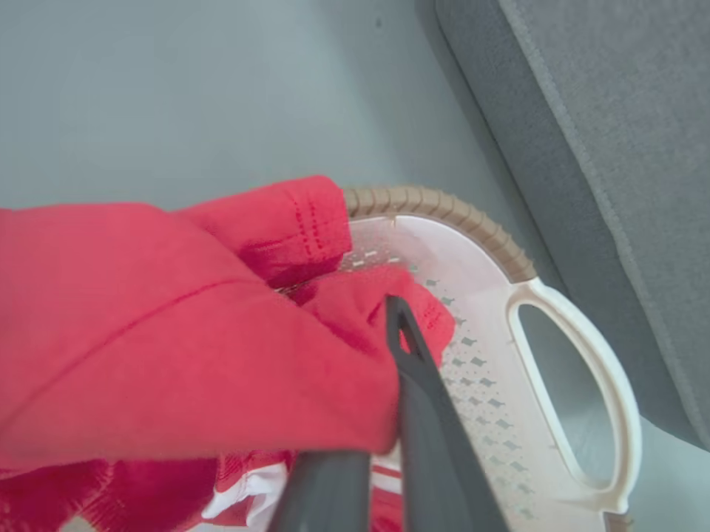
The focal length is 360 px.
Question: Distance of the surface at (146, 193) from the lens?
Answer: 23.8 cm

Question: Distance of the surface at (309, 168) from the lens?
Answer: 29.4 cm

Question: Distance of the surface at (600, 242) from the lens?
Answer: 24.8 cm

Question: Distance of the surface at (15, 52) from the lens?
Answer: 21.6 cm

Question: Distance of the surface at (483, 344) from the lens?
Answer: 16.9 cm

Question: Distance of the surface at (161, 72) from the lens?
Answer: 25.4 cm

